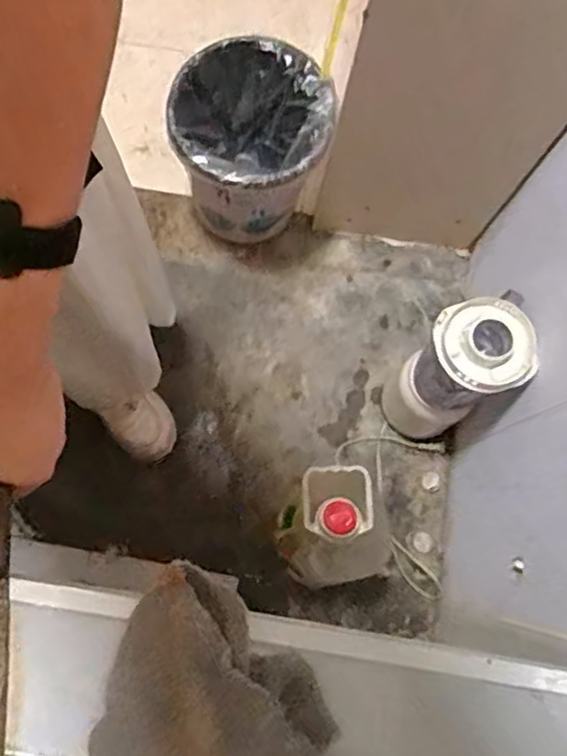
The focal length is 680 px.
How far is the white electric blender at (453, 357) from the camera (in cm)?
102.7
